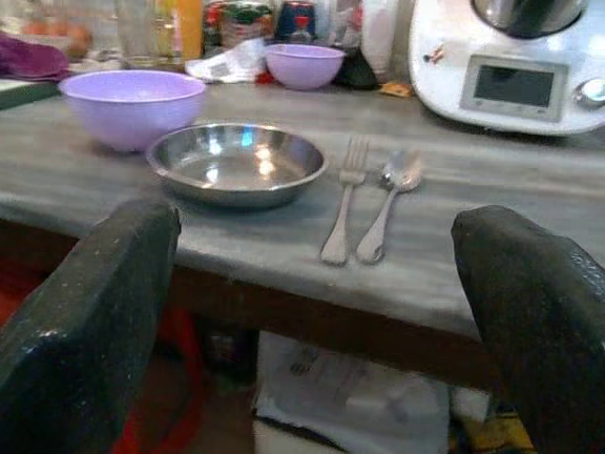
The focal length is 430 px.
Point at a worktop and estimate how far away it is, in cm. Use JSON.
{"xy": [59, 177], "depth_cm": 38.5}
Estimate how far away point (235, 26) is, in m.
0.787
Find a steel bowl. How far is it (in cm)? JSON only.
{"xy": [236, 164], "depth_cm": 40.7}
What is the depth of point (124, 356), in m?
0.070
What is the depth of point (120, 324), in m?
0.068
